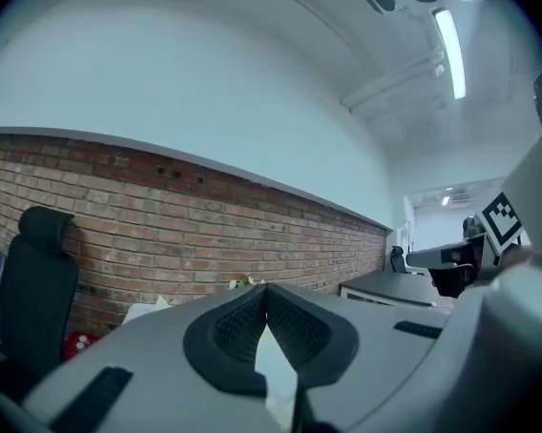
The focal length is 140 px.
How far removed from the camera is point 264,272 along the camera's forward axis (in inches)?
32.01

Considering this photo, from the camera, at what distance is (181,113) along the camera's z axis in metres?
0.47

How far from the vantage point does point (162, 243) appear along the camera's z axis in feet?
1.74

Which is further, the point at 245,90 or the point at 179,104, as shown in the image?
the point at 245,90

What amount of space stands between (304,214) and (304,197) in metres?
0.12

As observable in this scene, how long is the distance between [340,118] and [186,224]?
1.71 metres

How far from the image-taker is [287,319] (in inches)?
3.28

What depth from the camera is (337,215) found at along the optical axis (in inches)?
50.90

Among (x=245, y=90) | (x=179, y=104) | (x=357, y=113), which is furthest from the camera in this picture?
(x=357, y=113)

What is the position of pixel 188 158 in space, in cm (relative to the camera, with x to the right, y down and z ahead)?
(-35.2, -25.1, 54.0)

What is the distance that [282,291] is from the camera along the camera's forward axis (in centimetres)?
9.5

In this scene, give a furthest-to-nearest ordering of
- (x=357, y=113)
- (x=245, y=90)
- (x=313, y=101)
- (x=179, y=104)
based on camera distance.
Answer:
(x=357, y=113)
(x=313, y=101)
(x=245, y=90)
(x=179, y=104)

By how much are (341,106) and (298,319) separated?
2.06 meters

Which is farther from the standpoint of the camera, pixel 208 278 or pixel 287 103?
pixel 287 103

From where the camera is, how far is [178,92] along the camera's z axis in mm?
458

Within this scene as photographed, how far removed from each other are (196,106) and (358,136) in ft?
5.97

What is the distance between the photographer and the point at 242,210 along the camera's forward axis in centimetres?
76.5

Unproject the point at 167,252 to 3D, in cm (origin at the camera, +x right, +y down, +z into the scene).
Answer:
(-45.5, 16.0, 53.8)

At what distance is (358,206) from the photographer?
50.53 inches

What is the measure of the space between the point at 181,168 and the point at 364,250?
204.2 centimetres

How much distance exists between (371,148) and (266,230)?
6.959 ft

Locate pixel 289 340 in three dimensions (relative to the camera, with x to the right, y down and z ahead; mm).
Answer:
(14, 83, 80)
